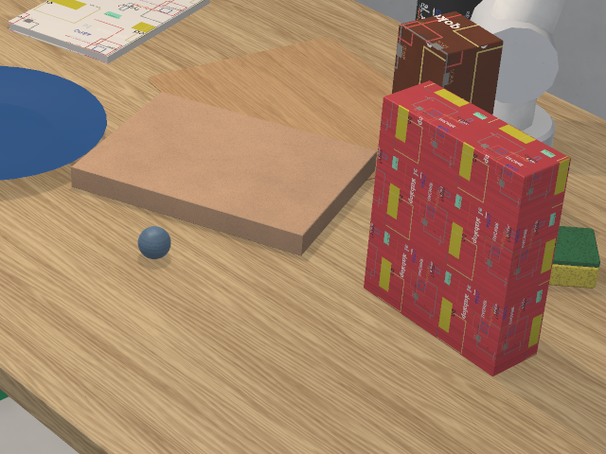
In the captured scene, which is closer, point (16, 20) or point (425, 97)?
point (425, 97)

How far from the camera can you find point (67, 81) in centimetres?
182.8

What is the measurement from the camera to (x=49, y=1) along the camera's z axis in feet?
6.66

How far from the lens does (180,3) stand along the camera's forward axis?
2049 millimetres

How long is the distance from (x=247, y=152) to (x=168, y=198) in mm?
121

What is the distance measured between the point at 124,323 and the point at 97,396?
0.11m

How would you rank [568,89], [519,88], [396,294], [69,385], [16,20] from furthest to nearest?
[568,89], [16,20], [519,88], [396,294], [69,385]

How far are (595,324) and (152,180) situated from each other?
1.506ft

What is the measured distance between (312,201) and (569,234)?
0.25m

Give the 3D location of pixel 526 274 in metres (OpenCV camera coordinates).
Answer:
(0.192, 0.041, 1.415)

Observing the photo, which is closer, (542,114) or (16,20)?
(542,114)

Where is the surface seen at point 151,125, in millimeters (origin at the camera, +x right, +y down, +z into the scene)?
(-161, -108, 1748)

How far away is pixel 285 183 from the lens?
166.4 cm

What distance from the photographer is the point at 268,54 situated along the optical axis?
1.97 metres

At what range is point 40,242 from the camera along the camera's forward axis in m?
1.59

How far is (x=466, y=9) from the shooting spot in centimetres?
186.4

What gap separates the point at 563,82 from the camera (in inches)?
88.67
